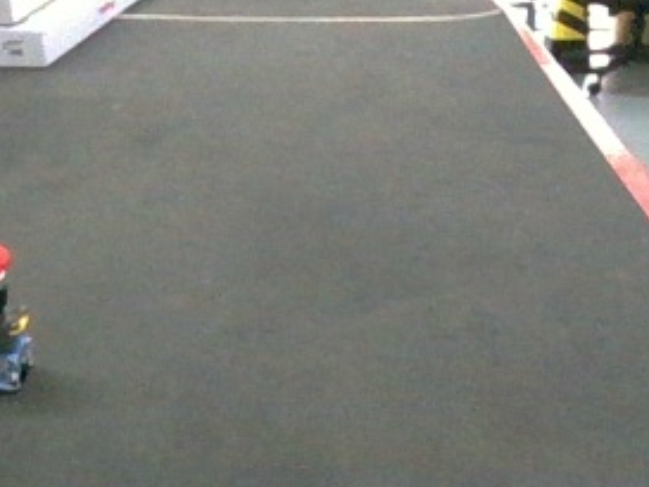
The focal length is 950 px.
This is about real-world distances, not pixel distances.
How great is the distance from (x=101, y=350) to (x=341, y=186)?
332 millimetres

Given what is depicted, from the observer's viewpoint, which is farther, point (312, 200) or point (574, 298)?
point (312, 200)

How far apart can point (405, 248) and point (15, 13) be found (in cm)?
70.2

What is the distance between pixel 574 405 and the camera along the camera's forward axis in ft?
1.707

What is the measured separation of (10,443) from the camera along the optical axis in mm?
479

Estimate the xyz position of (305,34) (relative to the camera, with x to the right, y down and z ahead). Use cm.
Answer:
(-2.7, -28.6, 138.3)

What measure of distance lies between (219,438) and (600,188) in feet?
1.586

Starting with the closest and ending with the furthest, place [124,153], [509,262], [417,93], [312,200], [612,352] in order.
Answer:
[612,352]
[509,262]
[312,200]
[124,153]
[417,93]

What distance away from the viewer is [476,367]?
55.7cm

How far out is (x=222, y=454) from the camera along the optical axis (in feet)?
1.548

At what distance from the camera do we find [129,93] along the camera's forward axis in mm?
1103

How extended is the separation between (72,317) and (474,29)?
953 millimetres

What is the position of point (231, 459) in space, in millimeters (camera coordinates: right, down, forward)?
(-46, 108, 468)

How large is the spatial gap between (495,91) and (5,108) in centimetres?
53.7

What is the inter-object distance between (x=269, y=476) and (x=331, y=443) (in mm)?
42

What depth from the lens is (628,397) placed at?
1.726 feet

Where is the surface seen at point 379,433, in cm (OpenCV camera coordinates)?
(2.8, 9.9, 49.0)

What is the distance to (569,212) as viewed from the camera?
0.789 meters

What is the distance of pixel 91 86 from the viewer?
1.123 meters

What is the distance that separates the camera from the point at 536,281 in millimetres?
671

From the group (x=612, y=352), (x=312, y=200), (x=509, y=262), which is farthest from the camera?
(x=312, y=200)

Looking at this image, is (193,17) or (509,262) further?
(193,17)

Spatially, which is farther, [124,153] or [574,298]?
[124,153]
